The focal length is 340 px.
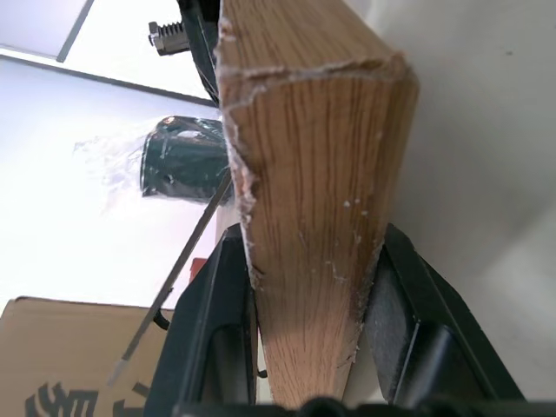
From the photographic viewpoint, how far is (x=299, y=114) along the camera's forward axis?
0.055 m

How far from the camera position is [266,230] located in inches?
2.43

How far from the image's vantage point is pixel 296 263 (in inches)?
2.62

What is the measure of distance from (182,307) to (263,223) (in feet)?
0.076

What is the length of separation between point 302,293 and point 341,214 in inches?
0.85

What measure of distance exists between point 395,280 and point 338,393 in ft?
0.236

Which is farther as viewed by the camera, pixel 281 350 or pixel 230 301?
pixel 281 350

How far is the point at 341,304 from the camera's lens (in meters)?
0.076

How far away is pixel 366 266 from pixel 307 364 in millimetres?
48

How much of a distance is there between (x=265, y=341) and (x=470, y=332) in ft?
0.158

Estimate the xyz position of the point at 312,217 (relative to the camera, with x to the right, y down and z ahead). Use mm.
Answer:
(6, 2, 61)

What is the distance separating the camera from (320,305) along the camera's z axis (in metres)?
0.076

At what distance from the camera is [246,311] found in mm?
63

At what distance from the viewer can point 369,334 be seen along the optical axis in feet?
0.276

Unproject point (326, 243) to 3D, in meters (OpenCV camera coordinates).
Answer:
(0.009, 0.006, 0.064)

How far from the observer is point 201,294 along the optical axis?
6.7cm

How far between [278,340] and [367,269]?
0.110 ft

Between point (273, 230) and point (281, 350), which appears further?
point (281, 350)

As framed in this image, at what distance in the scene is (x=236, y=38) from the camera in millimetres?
62

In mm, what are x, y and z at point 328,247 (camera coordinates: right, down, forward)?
(10, 7, 64)
